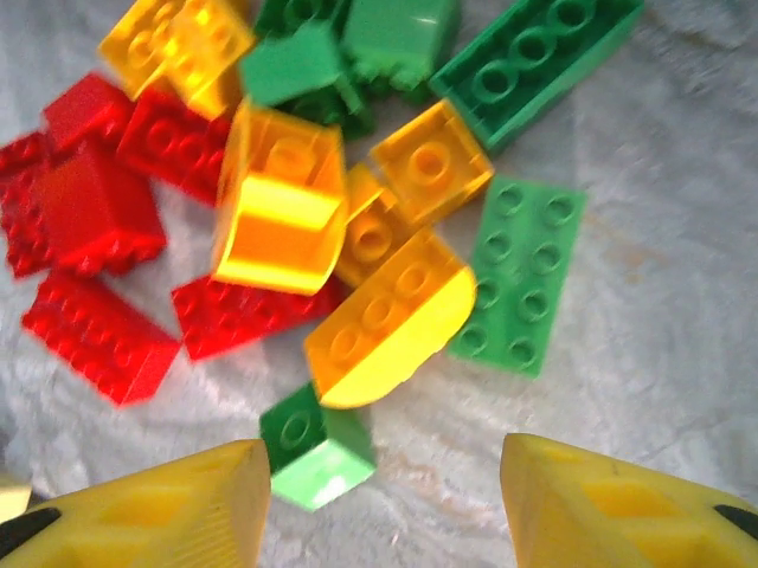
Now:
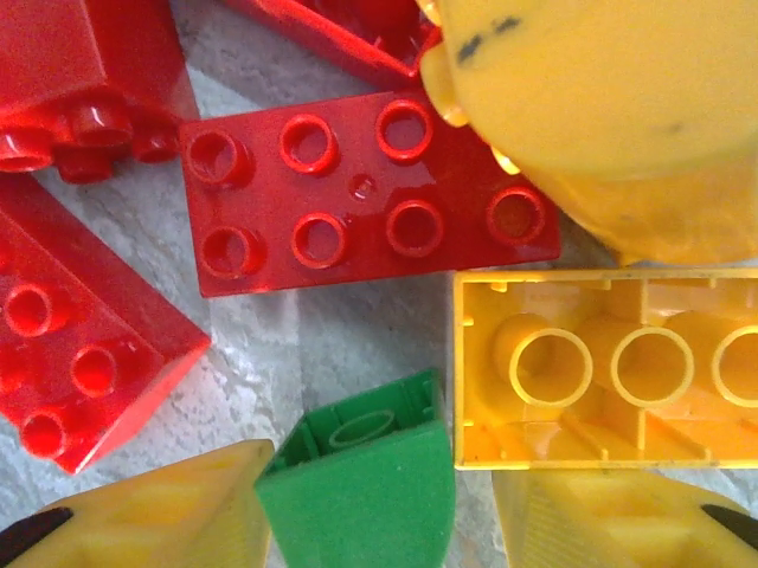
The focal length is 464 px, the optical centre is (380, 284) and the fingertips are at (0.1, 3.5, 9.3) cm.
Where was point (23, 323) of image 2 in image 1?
[93, 339]
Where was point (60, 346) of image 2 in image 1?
[109, 347]
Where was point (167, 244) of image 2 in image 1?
[159, 298]
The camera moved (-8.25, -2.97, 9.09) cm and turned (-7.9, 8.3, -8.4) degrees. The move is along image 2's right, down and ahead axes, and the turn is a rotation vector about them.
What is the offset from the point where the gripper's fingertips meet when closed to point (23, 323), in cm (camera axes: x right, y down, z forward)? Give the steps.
Match in image 1: (93, 339)
Lens distortion: small
Corrected for the turn = (93, 339) rotated by (7.9, -8.3, 8.4) degrees = (-10, 225)
Shift in y = 225 - 323 = -98 px
Pixels from centre = 225 - 284 = -59 px
Depth = (focal length * move down - pixels from centre * move ahead) / shift = (464 * (-2.97) - (-59) * 9.09) / (-98) = (-1378.08 - (-536.31)) / (-98) = -841.77 / (-98) = 8.6 cm
Right of the camera = (x - centre x) * depth / focal length = (23 - 380) * 8.6 / 464 = -6.6 cm
Down from the camera = (y - centre y) * depth / focal length = (323 - 284) * 8.6 / 464 = 0.7 cm
From the fingertips = (right, down, depth) - fingertips = (-6.6, 0.7, 8.6) - (0.1, 3.5, 9.3) = (-6.7, -2.8, -0.7) cm
Would the fingertips close on that exact spot? no
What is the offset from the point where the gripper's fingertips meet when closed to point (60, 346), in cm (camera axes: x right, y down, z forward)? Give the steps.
Match in image 1: (109, 347)
Lens distortion: small
Corrected for the turn = (109, 347) rotated by (7.9, -8.3, 8.4) degrees = (9, 236)
Shift in y = 236 - 346 = -110 px
Pixels from centre = 236 - 284 = -48 px
Depth = (focal length * move down - pixels from centre * move ahead) / shift = (464 * (-2.97) - (-48) * 9.09) / (-110) = (-1378.08 - (-436.32)) / (-110) = -941.76 / (-110) = 8.6 cm
Right of the camera = (x - centre x) * depth / focal length = (60 - 380) * 8.6 / 464 = -5.9 cm
Down from the camera = (y - centre y) * depth / focal length = (346 - 284) * 8.6 / 464 = 1.1 cm
From the fingertips = (right, down, depth) - fingertips = (-5.9, 1.1, 8.6) - (0.1, 3.5, 9.3) = (-6.0, -2.4, -0.7) cm
Would the fingertips close on that exact spot? no
